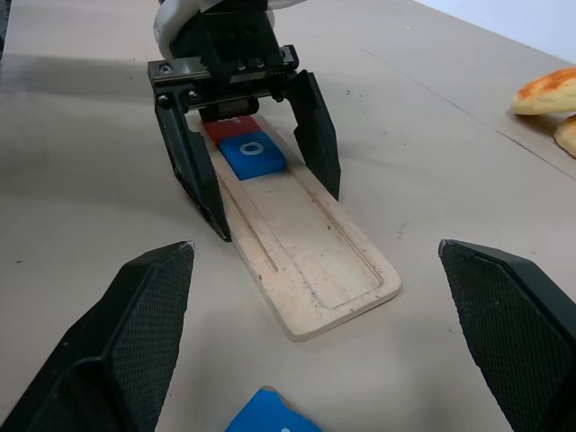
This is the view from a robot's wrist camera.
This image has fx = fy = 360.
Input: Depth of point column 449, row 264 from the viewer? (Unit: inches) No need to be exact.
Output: It's 4 in away.
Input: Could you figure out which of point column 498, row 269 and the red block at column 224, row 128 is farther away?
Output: the red block at column 224, row 128
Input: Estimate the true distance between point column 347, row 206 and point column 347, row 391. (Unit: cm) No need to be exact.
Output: roughly 10 cm
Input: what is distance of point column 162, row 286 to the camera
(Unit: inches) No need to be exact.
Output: Its depth is about 3 in.
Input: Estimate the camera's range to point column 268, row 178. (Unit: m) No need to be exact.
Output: 0.21 m from the camera.
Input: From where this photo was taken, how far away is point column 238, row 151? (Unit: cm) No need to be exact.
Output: The camera is 22 cm from point column 238, row 151.
